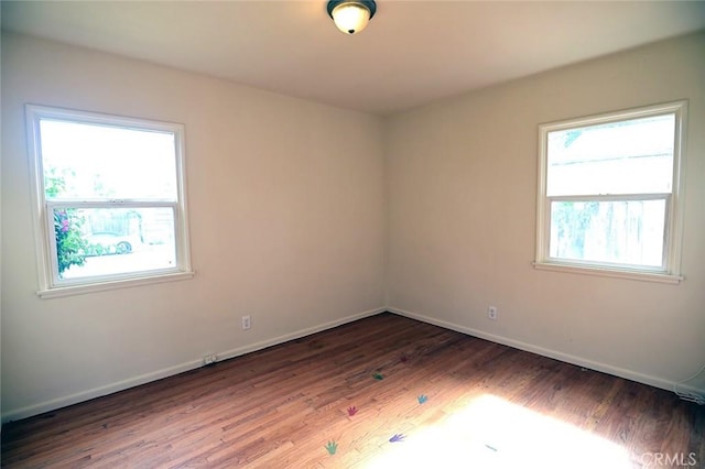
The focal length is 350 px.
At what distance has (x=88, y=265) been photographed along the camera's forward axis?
259 centimetres

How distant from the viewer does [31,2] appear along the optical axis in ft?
6.34

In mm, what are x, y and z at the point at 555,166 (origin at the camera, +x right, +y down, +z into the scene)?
(1832, -611, 3117)

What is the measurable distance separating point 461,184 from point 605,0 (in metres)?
1.96

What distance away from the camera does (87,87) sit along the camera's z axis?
2.48 metres

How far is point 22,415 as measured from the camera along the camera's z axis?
233 centimetres

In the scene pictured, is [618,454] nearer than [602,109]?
Yes

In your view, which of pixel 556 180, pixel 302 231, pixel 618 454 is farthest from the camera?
pixel 302 231

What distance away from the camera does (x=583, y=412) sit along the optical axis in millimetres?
2350

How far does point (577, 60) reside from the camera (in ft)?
9.09

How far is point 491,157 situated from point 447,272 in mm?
1336

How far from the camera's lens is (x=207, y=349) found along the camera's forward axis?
3143 millimetres

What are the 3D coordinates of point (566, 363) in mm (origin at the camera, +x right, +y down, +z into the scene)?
(1887, 1140, 3047)

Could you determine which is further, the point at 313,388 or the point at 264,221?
the point at 264,221

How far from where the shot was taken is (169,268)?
295 centimetres

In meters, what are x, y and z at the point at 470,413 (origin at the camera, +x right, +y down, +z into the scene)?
(0.81, 1.23, 2.38)

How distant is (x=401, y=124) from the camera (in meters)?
4.29

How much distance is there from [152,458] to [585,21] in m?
3.73

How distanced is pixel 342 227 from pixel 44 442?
9.91 feet

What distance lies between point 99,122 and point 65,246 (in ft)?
3.06

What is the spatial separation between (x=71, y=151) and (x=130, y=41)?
2.93ft

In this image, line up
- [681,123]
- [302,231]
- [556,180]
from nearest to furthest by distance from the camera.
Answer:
[681,123] < [556,180] < [302,231]

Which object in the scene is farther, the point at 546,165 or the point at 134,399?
the point at 546,165
